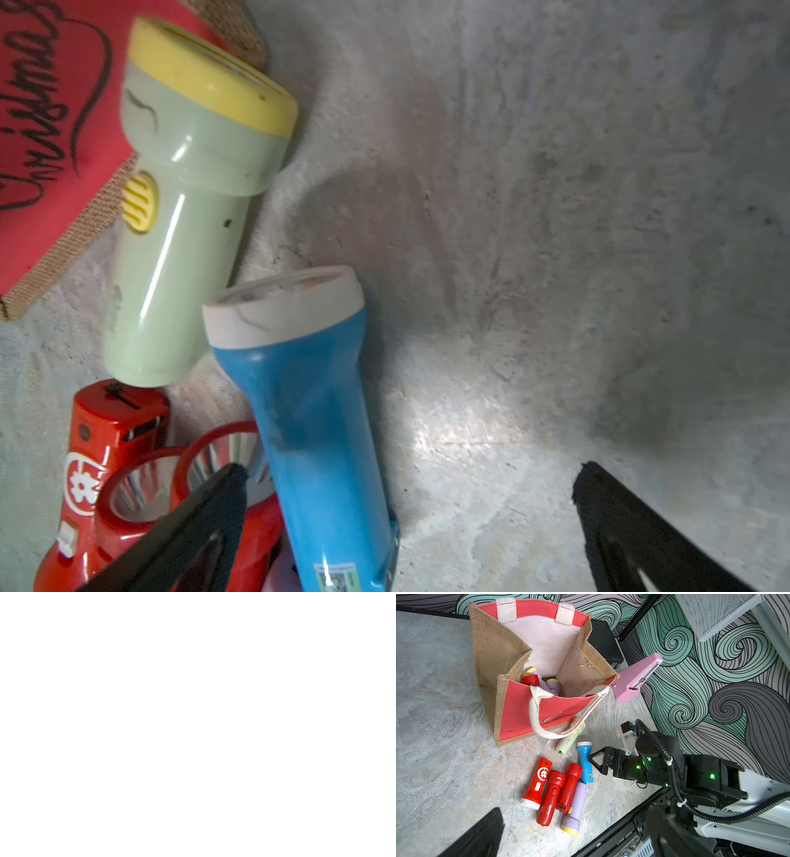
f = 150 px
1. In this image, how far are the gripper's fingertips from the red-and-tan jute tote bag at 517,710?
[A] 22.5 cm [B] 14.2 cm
[A]
